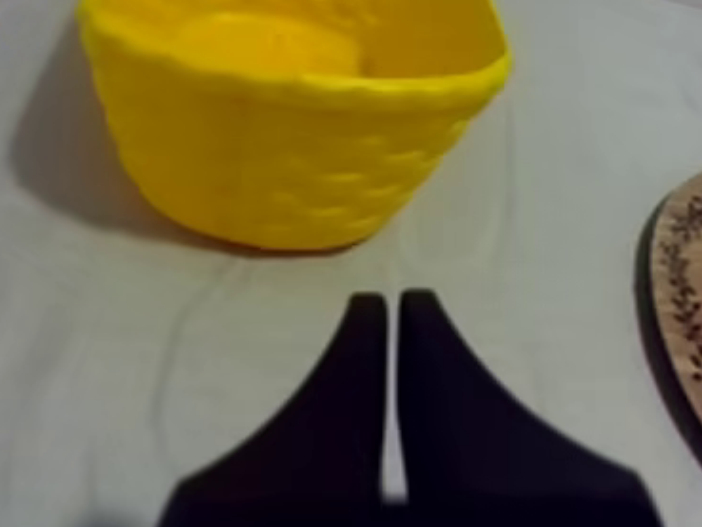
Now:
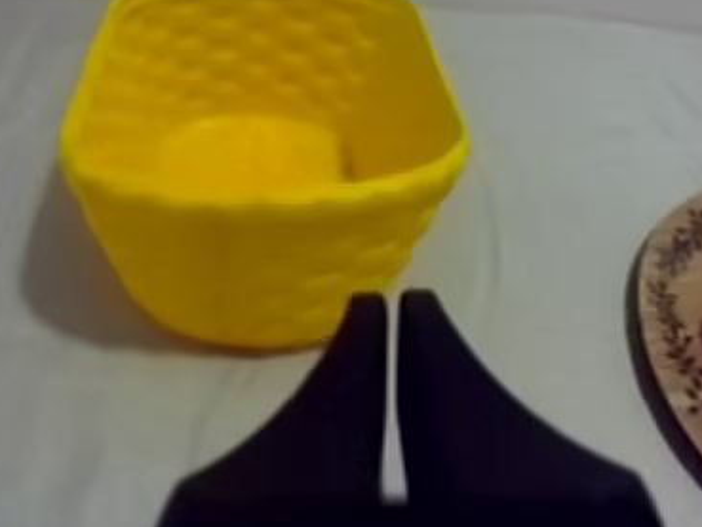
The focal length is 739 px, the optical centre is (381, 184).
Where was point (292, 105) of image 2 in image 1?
[318, 12]
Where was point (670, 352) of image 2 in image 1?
[678, 316]
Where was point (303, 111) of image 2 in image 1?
[329, 19]
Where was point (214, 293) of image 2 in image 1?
[221, 178]
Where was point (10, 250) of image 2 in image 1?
[5, 118]
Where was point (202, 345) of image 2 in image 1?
[196, 238]
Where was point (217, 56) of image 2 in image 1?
out of view
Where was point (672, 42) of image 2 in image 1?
[701, 20]
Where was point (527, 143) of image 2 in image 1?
[550, 89]
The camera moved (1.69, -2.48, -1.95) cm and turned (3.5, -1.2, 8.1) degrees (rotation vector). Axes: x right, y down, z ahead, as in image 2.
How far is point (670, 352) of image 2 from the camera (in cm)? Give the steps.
Match in image 1: (678, 316)
Lens distortion: too large to triangulate
Estimated depth ≈ 38.7 cm
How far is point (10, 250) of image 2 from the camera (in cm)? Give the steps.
Match in image 1: (5, 118)
Lens distortion: too large to triangulate
Estimated depth ≈ 40.9 cm
